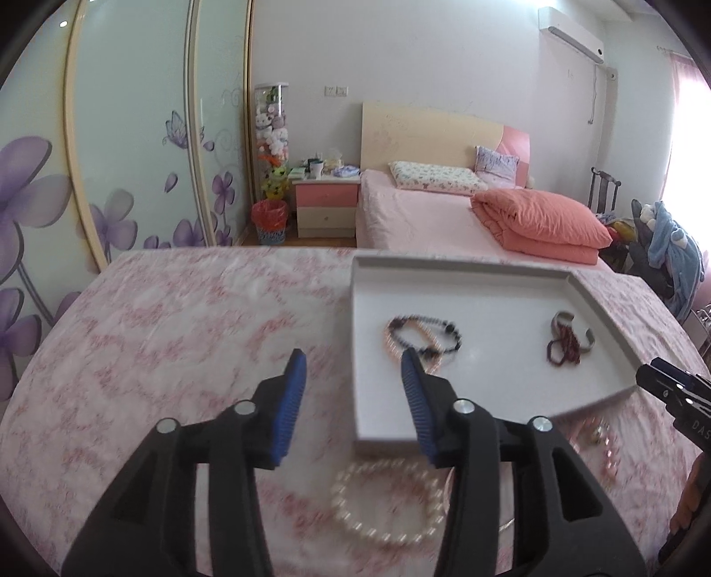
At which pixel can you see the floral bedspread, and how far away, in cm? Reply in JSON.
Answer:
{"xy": [177, 333], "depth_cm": 23.7}

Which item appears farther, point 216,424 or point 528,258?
point 528,258

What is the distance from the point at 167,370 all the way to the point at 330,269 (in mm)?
225

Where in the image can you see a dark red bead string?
(565,346)

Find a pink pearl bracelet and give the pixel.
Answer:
(391, 346)

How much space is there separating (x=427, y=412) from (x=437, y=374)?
0.495ft

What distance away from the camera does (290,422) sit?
8.4cm

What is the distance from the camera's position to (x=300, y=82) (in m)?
1.59

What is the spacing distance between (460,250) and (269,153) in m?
1.50

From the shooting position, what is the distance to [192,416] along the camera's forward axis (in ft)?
0.55

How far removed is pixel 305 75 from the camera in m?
1.56

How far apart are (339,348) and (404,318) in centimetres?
6.9

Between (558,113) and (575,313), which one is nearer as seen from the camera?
(575,313)

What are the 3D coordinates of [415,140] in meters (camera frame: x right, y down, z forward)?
(0.466, -1.143, 1.825)

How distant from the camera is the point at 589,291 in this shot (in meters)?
0.27

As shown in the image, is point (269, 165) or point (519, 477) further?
point (269, 165)

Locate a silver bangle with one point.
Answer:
(589, 339)

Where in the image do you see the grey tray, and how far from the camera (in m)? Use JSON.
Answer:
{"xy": [489, 266], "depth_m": 0.312}

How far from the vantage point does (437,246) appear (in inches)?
42.33

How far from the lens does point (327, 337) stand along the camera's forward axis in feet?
0.82

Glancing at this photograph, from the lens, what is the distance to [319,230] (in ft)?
6.40

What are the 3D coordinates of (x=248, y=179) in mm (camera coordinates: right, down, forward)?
(-849, -880, 1938)

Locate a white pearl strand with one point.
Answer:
(381, 506)
